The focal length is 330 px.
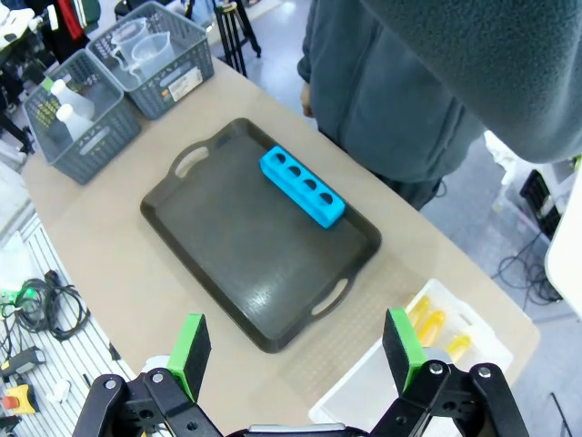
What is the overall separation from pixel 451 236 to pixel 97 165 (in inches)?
58.78

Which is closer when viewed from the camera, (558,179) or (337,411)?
(337,411)

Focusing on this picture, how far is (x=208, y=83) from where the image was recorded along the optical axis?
733mm

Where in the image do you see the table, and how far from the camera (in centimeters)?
(110, 247), 61.0 centimeters

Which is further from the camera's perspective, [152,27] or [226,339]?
[152,27]

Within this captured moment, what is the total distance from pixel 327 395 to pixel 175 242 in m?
0.383

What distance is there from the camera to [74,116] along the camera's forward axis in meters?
0.588

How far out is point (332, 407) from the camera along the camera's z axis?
0.498 metres

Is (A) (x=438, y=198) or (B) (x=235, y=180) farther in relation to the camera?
(A) (x=438, y=198)

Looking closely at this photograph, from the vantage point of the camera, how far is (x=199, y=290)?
0.575 meters

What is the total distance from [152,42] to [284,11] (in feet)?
6.079

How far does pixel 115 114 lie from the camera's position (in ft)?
1.943

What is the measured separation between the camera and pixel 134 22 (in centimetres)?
68.4

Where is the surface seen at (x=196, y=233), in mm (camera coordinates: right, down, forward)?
(-178, 16, 606)

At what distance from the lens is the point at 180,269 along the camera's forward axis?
58.9cm

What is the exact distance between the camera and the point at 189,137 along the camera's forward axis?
0.683 m

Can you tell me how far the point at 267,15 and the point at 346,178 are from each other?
2085 mm

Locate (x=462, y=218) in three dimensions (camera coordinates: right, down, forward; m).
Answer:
(0.859, -0.034, 1.512)
